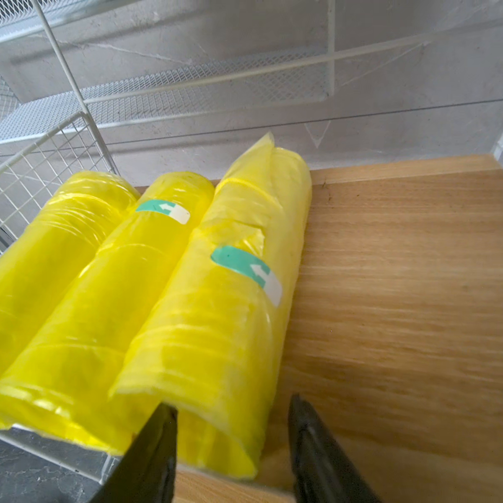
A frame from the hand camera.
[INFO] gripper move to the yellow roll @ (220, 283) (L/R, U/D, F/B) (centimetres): left: 1, up: 4 and forward: 1
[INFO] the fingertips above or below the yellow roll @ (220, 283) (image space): below
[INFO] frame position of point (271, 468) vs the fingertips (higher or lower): lower
